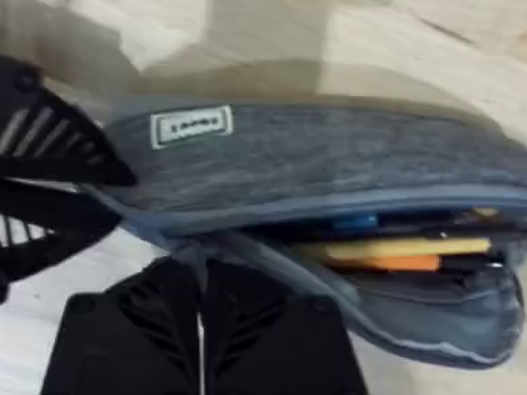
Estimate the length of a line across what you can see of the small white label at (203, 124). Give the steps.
Real size ~ 3.7 cm
Endpoints: (151, 132), (232, 121)
Size in the image = sqrt((232 - 151)**2 + (132 - 121)**2) = 82 px
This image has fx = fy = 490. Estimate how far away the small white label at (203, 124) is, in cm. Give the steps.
Depth = focal length * real size / size in the image = 490 * 3.7 / 82 = 22.1 cm
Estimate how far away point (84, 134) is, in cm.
18.2
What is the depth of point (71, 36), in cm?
24.9
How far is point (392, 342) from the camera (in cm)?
22.1
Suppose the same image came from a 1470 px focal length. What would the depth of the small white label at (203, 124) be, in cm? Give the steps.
Depth = focal length * real size / size in the image = 1470 * 3.7 / 82 = 66.3 cm
